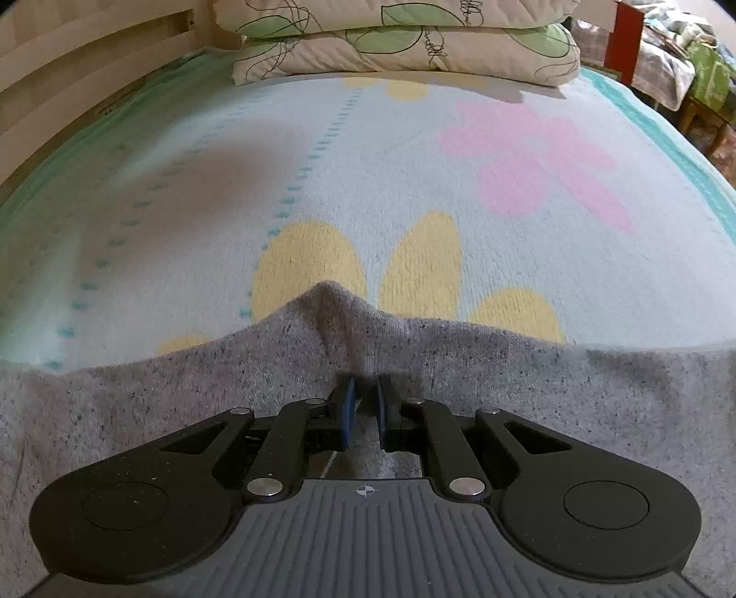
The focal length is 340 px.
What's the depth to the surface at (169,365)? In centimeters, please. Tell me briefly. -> Somewhere near 14.0 cm.
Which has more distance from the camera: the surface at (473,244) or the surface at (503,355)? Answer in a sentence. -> I think the surface at (473,244).
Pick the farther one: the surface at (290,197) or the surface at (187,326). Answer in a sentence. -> I think the surface at (290,197).
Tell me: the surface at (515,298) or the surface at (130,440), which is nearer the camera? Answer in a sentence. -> It looks like the surface at (130,440) is nearer.
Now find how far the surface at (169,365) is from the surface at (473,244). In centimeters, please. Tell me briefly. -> Approximately 19.5 cm.
